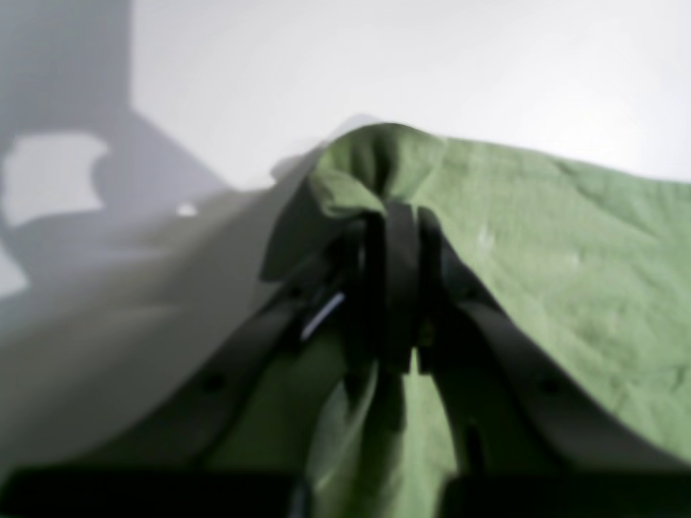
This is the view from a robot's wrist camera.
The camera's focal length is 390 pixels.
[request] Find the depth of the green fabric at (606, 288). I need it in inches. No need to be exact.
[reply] The depth is 6 in.
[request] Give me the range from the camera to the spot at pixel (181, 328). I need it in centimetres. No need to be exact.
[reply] It's 12 cm away.
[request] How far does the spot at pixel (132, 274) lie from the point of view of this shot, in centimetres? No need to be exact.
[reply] The spot at pixel (132, 274) sits about 11 cm away.
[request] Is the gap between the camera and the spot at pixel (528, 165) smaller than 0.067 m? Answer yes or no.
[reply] no
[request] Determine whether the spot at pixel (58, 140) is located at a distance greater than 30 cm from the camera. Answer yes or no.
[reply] no
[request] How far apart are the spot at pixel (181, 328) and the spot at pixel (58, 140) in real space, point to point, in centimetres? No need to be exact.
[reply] They're about 6 cm apart.
